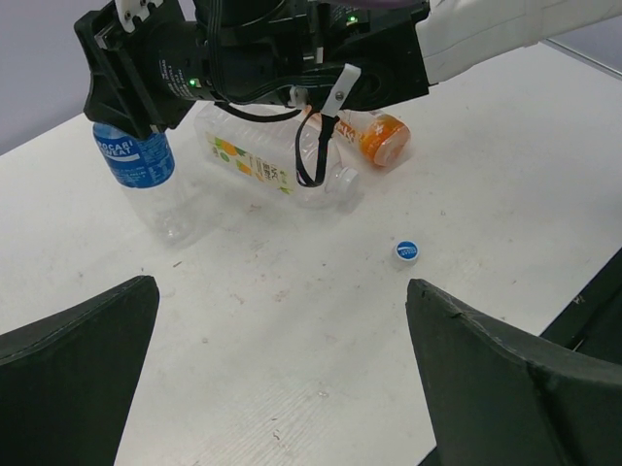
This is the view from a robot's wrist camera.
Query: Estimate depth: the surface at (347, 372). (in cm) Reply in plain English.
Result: Around 45.2 cm.
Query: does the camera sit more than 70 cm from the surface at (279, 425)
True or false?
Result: false
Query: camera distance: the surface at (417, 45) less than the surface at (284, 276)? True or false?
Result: true
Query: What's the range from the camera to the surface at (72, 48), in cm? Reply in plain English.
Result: Estimated at 61.7 cm.
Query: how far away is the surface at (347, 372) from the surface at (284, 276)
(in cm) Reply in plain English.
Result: Straight line: 13.6 cm.
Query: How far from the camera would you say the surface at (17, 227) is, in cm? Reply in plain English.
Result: Roughly 56.3 cm from the viewpoint.
